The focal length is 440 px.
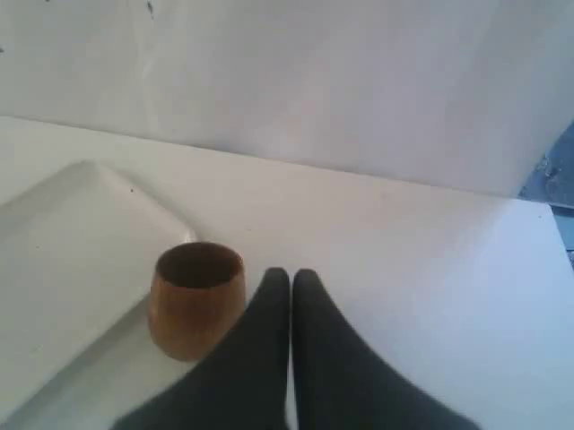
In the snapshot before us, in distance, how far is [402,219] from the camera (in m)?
0.489

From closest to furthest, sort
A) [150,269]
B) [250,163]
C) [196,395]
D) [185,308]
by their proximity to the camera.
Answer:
1. [196,395]
2. [185,308]
3. [150,269]
4. [250,163]

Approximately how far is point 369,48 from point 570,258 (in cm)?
32.0

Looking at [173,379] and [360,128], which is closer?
[173,379]

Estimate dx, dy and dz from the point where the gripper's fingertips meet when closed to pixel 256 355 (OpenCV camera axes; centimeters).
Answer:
(-0.7, -0.6, -4.4)

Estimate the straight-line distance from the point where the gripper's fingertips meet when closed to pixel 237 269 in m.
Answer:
0.230

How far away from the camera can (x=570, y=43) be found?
1.276ft

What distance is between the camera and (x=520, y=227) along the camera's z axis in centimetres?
50.3

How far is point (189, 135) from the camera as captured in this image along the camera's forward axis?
0.513 meters

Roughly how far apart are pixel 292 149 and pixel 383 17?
17.9cm

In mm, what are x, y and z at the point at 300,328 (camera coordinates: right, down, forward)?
(3, 27, 89)

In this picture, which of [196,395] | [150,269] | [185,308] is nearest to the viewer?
[196,395]

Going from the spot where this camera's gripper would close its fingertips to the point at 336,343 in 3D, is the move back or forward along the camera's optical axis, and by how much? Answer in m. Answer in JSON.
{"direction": "back", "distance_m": 0.040}

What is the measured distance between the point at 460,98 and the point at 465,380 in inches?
10.31

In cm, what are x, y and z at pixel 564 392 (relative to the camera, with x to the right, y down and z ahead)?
(24.0, 17.0, 38.3)

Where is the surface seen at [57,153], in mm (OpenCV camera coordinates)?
(-247, -45, 483)

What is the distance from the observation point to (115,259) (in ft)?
1.348

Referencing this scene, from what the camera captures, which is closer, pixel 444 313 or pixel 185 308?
pixel 185 308

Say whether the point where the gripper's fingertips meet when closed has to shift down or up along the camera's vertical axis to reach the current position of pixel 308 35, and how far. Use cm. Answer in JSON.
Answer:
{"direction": "up", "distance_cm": 18.0}

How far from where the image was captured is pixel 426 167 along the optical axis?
51.4cm

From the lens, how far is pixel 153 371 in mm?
354

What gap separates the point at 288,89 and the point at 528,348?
1.096 ft

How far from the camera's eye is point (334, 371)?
2.79 inches

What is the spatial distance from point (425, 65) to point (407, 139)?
9.1 centimetres

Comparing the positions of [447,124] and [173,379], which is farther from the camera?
[447,124]

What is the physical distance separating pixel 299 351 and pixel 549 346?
41.3cm

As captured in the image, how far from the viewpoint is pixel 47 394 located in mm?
334
